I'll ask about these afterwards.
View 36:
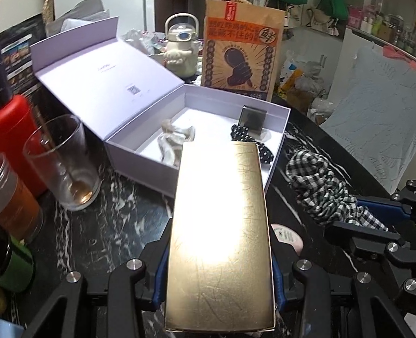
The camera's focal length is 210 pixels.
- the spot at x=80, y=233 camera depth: 0.226 m
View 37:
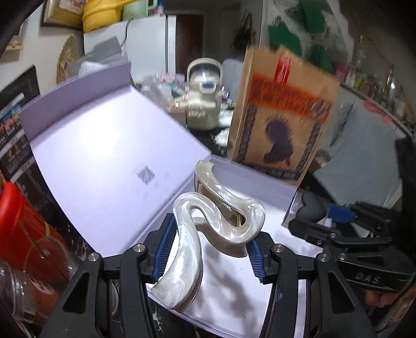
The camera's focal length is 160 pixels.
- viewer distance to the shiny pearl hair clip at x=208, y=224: 0.099 m
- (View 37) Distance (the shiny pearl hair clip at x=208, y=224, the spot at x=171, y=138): 0.174 m
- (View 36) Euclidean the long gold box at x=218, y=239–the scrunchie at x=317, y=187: 0.073 m
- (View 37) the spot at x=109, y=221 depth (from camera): 0.146 m
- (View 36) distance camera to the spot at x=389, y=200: 0.106 m
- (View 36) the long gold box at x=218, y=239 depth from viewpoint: 0.085 m
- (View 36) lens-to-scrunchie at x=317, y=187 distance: 0.117 m
